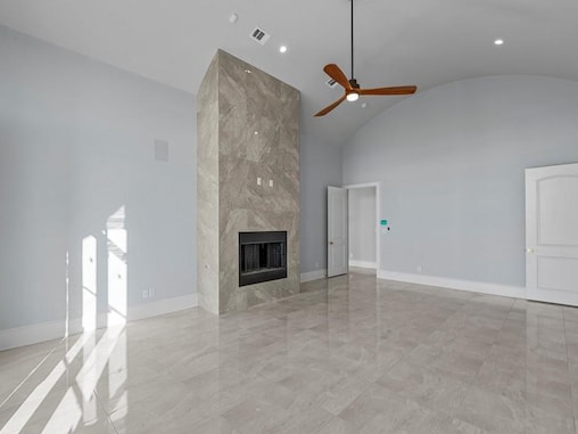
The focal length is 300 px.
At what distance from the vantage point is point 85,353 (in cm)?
297

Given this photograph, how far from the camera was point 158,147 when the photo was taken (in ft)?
14.3

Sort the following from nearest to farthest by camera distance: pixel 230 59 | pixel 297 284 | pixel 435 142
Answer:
pixel 230 59 < pixel 297 284 < pixel 435 142

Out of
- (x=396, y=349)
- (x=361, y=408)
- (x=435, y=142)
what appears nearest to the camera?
(x=361, y=408)

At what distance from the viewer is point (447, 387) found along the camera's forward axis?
8.23 feet

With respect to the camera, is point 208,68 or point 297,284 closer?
point 208,68

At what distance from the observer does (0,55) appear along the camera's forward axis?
308cm

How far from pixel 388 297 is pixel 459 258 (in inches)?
77.8

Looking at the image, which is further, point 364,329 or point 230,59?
point 230,59

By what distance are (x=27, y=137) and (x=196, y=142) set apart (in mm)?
2195

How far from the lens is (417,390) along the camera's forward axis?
8.06 feet

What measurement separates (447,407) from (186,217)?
3.95 metres

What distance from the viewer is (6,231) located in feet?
9.88

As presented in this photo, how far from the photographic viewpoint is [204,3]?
11.8 ft

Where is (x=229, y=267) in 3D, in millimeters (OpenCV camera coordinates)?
(-940, 778, 4542)

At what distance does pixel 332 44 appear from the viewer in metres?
4.78

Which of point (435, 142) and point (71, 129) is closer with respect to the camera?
point (71, 129)

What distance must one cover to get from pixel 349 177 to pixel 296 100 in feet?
9.49

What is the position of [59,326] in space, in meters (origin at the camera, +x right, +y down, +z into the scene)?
(-2.76, 1.31, 3.34)

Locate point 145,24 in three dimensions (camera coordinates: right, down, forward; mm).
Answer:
(-1800, -2383, 3648)

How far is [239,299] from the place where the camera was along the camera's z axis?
465 cm

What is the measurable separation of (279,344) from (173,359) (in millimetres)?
1130

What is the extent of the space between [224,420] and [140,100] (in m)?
4.15
